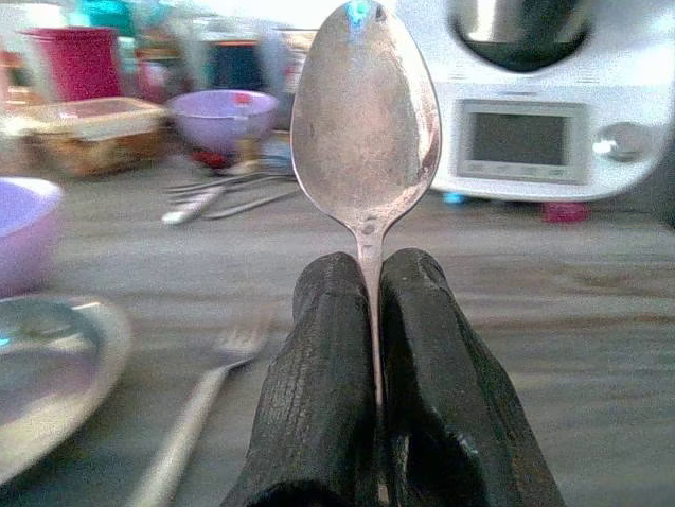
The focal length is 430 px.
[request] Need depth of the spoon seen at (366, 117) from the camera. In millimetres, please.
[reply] 118 millimetres
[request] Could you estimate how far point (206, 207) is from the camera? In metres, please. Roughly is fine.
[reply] 0.42 metres
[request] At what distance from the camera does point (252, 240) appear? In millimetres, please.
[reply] 362 millimetres
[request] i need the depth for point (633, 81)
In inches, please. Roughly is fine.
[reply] 16 inches
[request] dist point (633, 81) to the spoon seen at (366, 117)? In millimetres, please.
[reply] 409 millimetres
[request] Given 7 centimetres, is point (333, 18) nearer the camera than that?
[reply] no
